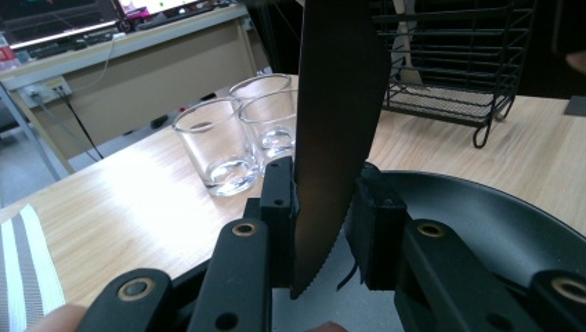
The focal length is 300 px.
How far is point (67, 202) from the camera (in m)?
0.384
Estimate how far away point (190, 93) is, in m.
1.729
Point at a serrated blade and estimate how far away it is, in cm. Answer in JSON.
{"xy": [344, 64], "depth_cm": 7.6}
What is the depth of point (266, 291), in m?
0.054
